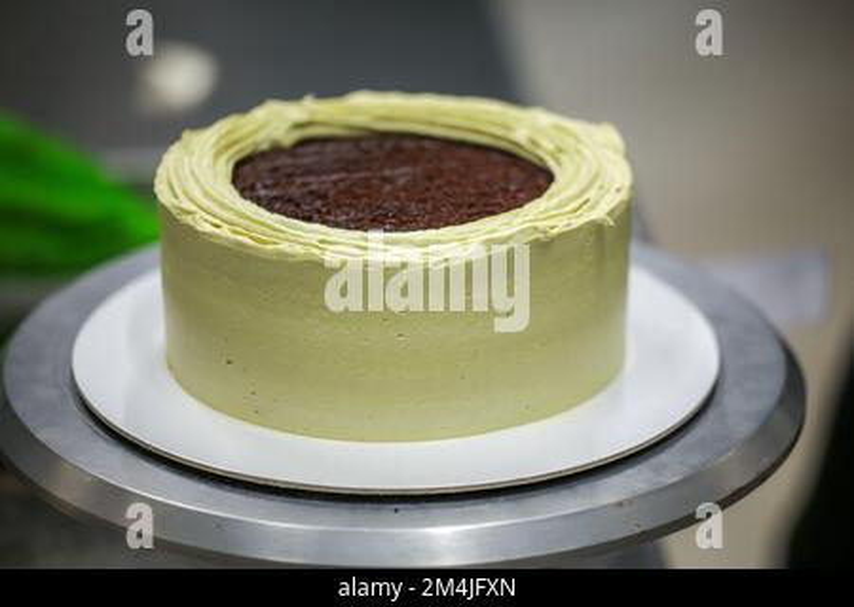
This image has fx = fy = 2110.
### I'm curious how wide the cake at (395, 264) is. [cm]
19.9 cm, roughly.

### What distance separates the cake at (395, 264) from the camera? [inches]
It's about 33.8 in away.

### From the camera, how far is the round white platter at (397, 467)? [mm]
The depth is 869 mm.

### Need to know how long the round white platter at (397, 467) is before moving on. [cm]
Around 26.1 cm, longest side.

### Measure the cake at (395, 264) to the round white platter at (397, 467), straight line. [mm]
Around 84 mm, point to point.

